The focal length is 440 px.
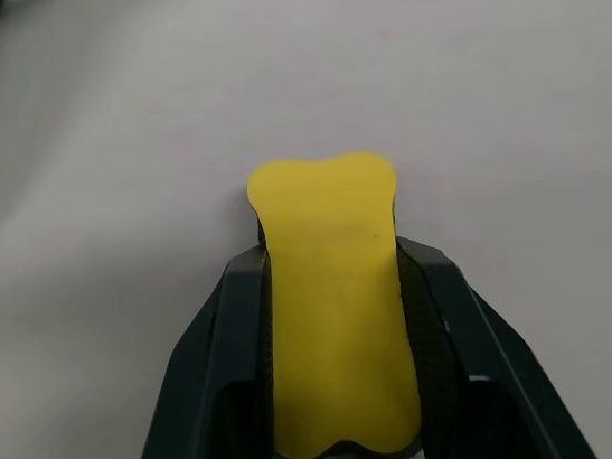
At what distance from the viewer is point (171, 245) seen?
12.7 centimetres

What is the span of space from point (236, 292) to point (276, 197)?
35 millimetres

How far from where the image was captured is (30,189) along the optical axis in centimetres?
14.2

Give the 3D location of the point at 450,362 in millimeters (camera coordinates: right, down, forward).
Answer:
(21, 19, 65)

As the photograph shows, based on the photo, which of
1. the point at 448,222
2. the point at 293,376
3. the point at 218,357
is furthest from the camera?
the point at 448,222

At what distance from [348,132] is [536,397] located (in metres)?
0.103

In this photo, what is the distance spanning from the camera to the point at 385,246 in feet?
0.316

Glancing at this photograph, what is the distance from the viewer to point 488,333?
0.219 feet

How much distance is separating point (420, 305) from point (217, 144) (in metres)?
0.095

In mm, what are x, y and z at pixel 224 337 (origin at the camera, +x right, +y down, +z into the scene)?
(-12, 16, 66)

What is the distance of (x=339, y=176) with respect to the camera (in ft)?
0.352

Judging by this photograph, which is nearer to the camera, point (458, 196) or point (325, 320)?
point (325, 320)

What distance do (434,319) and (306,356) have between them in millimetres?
27

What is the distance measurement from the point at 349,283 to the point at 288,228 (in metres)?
0.019

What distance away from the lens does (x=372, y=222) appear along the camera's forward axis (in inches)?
3.92

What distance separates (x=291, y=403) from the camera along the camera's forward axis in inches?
3.21

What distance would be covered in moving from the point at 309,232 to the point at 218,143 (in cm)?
6.5

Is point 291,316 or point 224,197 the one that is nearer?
point 291,316

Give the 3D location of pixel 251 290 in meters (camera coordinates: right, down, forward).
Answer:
(-0.009, 0.010, 0.075)

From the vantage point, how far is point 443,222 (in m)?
0.125

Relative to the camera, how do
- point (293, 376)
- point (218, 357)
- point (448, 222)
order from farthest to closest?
point (448, 222), point (293, 376), point (218, 357)

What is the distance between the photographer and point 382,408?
0.081 m
